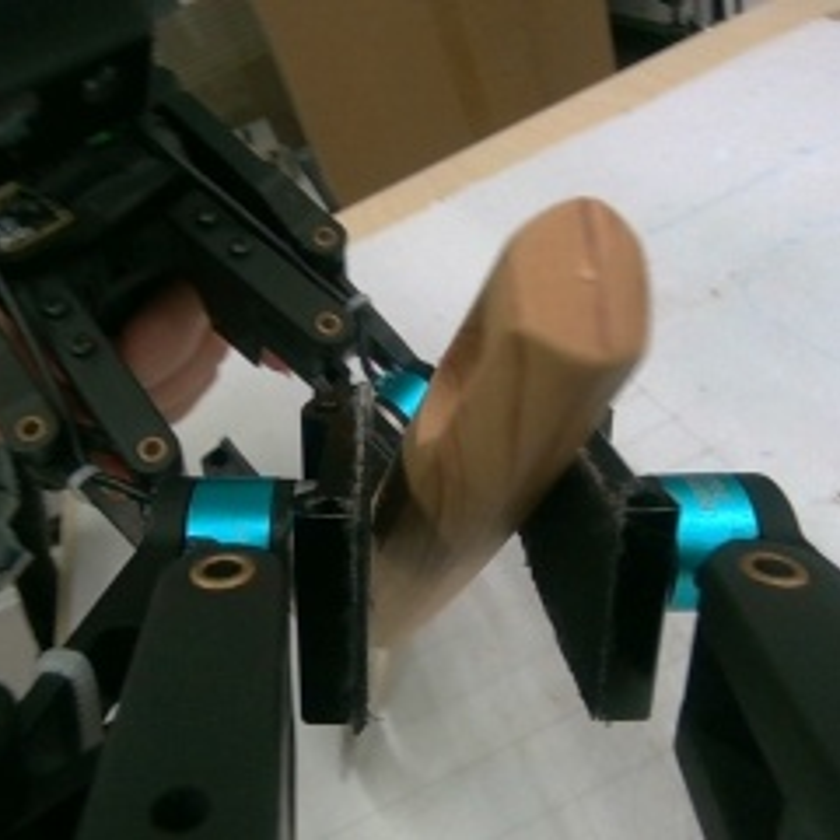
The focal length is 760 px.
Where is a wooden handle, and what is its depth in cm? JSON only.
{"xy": [554, 334], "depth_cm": 6.9}
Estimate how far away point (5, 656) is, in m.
1.269
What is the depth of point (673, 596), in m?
0.079
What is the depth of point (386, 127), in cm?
175.3
